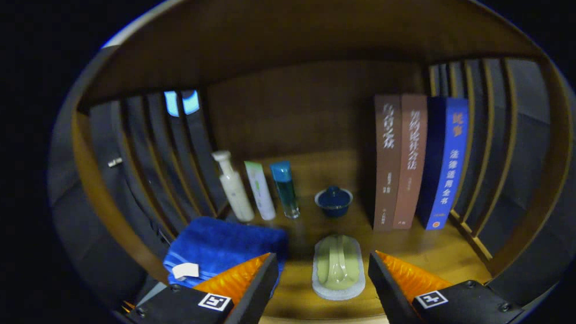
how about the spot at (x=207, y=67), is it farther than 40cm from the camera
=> No
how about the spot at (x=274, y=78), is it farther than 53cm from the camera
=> No
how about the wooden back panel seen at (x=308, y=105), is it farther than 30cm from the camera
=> Yes
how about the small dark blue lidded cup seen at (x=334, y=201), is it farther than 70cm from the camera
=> No
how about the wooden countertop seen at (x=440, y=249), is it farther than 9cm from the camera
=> Yes
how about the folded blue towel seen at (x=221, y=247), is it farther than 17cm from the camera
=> Yes
